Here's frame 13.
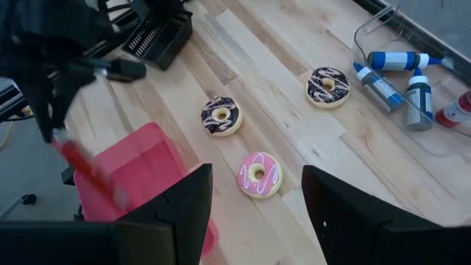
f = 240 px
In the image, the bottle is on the right.
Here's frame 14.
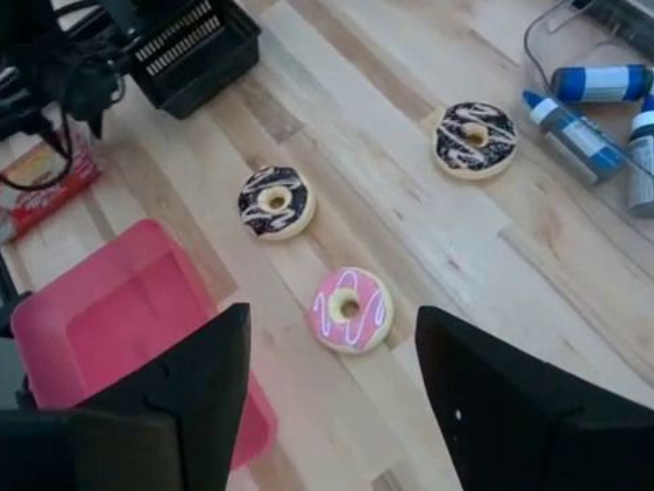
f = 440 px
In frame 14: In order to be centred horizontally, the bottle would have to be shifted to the left.
